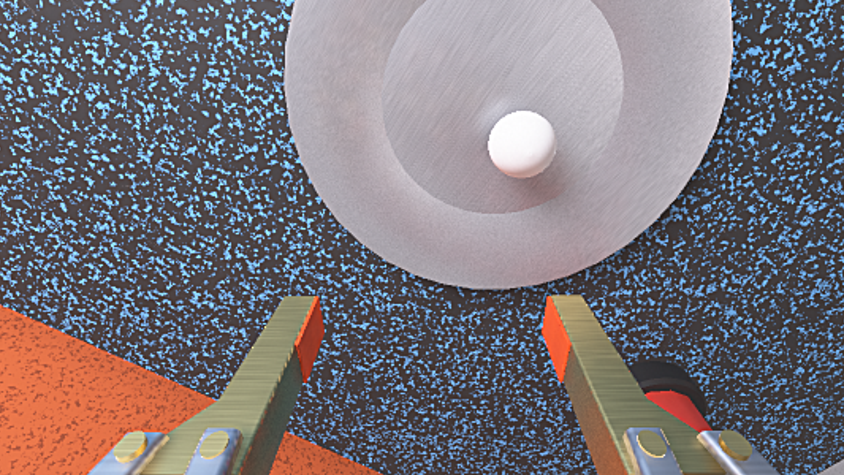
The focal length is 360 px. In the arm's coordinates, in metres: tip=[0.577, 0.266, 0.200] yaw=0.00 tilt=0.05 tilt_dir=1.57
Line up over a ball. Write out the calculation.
Ball: pixel (523, 144)
Going straight down, the gripper lands at: (433, 164)
Offset right in the image ≈ 0.049 m
Offset up in the image ≈ 0.024 m
Image right, in the arm's axes = (cos(yaw), sin(yaw)) = (cos(0.00), sin(0.00)) = (1.000, 0.000)
Image up, in the arm's axes = (-sin(yaw), cos(yaw)) = (0.000, 1.000)
Move = offset right * image right + offset up * image up = 0.049 * (1.000, 0.000) + 0.024 * (0.000, 1.000) = (0.049, 0.024) m
New position = tip + move = (0.577, 0.266) + (0.049, 0.024) = (0.626, 0.290) m
Distance to move = sqrt(0.049^2 + 0.024^2) = 0.055 m
Lined up to begin with (within 0.02 m)? 0.055 >= 0.02, so no
